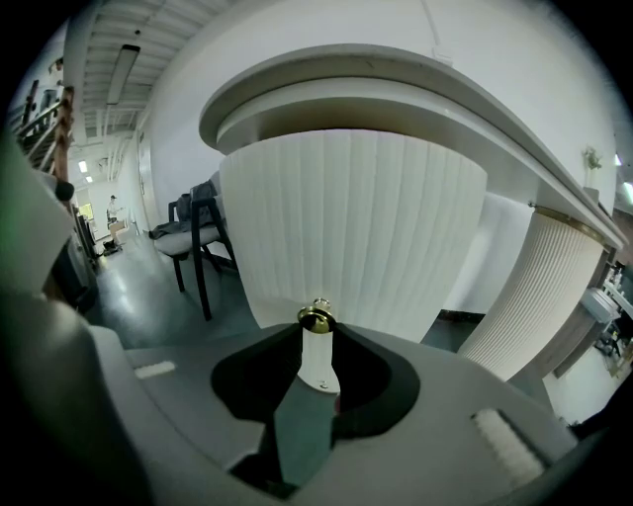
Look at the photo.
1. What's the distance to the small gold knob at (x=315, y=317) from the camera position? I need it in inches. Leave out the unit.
4.0
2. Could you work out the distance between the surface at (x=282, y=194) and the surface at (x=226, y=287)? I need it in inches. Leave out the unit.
42.3
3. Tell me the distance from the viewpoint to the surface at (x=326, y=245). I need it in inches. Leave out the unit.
3.7
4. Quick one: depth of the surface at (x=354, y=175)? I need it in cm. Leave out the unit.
7.6
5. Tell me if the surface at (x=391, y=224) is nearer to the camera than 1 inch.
No.
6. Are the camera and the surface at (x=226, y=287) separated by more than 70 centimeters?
Yes.
